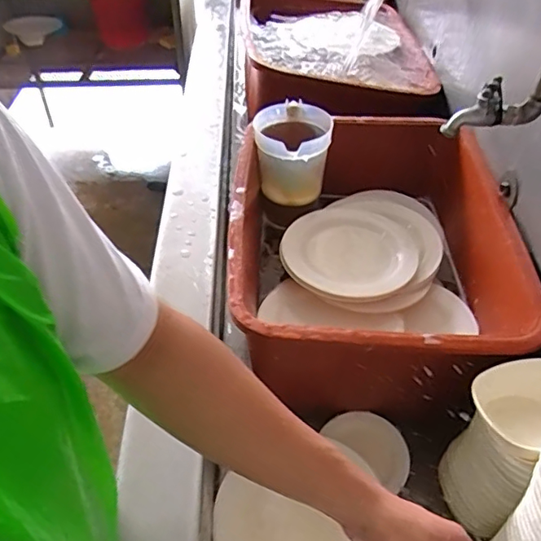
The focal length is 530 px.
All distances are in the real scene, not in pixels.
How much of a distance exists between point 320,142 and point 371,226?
18.8 centimetres

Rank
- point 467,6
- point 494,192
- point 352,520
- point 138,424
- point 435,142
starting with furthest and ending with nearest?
1. point 467,6
2. point 435,142
3. point 494,192
4. point 138,424
5. point 352,520

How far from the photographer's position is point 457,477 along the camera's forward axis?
0.712 m

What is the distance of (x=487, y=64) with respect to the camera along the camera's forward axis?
1.098 m

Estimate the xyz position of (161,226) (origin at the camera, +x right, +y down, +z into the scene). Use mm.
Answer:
(-196, -78, 955)

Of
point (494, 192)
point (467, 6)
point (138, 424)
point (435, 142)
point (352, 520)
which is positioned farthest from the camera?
point (467, 6)

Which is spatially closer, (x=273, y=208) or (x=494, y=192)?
(x=494, y=192)

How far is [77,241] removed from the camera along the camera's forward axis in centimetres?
34.6

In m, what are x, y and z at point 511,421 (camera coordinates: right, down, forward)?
(0.310, 0.195, 0.683)

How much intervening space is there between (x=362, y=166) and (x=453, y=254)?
0.837 ft

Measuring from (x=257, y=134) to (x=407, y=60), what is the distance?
0.532 meters

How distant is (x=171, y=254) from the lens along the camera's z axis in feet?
2.970

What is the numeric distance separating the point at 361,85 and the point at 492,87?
50.1 centimetres

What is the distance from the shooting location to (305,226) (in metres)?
1.003

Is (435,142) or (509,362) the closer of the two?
(509,362)

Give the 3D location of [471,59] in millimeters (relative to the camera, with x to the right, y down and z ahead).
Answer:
(425, -446, 1135)

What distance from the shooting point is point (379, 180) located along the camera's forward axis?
3.520ft

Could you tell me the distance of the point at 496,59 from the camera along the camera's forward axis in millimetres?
1081

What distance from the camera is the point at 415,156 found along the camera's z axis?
1.015m

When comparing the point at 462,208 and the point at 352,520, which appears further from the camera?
the point at 462,208

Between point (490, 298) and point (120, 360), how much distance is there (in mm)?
634

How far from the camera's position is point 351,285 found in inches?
35.45

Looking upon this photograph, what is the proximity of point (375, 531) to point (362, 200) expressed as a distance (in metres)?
0.708
